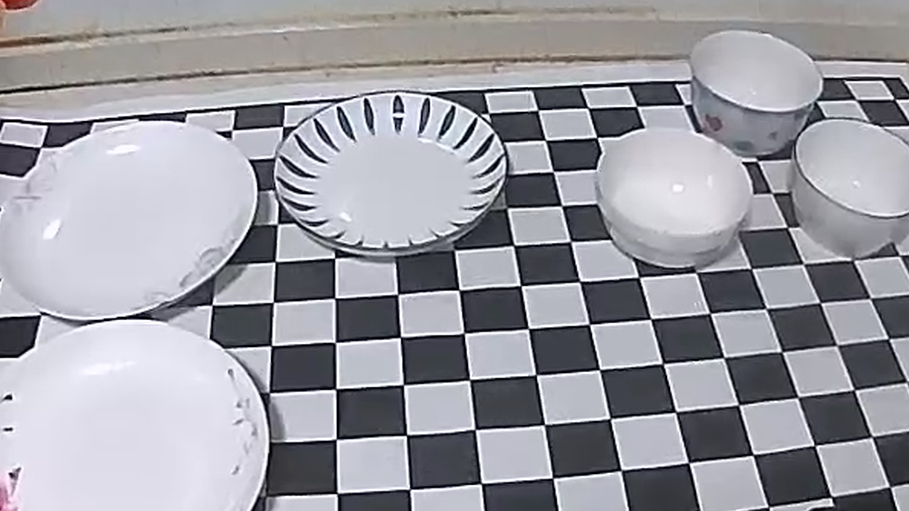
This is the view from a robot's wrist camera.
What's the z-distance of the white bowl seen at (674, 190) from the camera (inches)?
25.6
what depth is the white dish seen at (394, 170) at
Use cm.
74.3
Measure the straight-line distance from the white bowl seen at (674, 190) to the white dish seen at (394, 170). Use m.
0.222
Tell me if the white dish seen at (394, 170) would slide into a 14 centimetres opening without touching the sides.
no
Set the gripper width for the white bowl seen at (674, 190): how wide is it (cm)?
11.1
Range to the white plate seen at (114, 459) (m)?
0.566
